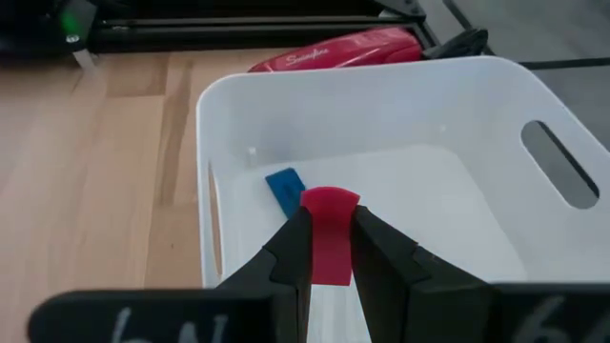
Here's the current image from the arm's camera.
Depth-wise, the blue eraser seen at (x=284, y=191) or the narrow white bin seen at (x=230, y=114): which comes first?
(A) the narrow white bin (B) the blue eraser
A
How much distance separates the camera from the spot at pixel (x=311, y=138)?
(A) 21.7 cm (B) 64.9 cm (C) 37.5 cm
A
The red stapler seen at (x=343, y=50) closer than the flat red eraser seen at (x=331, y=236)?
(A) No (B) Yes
A
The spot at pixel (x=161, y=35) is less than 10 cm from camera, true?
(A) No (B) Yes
A
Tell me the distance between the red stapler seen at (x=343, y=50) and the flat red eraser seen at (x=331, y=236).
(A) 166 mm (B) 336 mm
A
